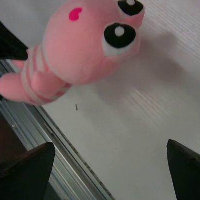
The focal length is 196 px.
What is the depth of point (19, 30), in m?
0.451
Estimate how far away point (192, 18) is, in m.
0.257
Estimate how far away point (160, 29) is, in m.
0.280
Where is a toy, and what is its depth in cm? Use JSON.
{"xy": [86, 44], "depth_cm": 17.4}
